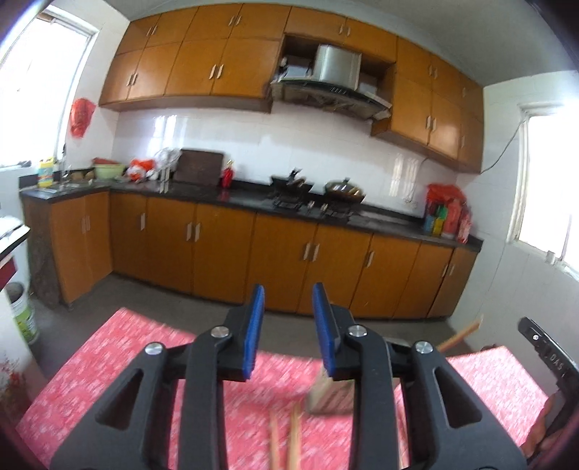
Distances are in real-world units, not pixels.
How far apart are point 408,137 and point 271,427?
6.206ft

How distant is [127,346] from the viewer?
324mm

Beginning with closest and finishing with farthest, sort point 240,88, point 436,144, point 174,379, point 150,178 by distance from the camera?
point 174,379 → point 240,88 → point 436,144 → point 150,178

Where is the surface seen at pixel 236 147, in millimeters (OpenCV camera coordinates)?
(-453, -773, 1798)

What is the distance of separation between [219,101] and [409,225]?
198.7 centimetres

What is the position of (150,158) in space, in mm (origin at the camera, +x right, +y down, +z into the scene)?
(-1347, -759, 1774)

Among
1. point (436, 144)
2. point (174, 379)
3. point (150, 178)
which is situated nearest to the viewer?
point (174, 379)

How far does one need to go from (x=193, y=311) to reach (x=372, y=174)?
1.873 metres

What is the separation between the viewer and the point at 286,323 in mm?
1510

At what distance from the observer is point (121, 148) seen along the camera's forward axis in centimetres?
171.9

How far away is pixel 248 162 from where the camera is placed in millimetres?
1836

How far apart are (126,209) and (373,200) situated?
2092mm

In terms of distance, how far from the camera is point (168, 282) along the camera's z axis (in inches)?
58.31

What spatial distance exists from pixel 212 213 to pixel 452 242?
6.257 feet

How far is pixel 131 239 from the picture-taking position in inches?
54.37

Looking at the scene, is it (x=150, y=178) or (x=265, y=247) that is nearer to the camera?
(x=265, y=247)

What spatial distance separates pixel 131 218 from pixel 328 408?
166.2cm

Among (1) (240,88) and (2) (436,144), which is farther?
(2) (436,144)

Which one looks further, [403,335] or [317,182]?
[317,182]

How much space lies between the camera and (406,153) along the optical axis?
72.60 inches

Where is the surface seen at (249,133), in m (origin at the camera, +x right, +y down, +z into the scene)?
(-0.344, -0.895, 1.767)

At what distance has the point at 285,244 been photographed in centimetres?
142.5

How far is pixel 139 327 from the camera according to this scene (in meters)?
0.390

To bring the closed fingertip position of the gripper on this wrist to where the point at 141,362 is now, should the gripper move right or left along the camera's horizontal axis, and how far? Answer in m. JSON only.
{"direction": "left", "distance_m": 0.052}

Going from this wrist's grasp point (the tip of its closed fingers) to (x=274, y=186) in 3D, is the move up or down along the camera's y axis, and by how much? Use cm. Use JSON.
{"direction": "up", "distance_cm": 39.6}

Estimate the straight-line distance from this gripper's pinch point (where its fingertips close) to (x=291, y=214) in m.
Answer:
1.251

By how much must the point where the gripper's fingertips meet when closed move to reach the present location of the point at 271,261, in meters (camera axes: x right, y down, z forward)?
(-0.110, 0.131, 1.324)
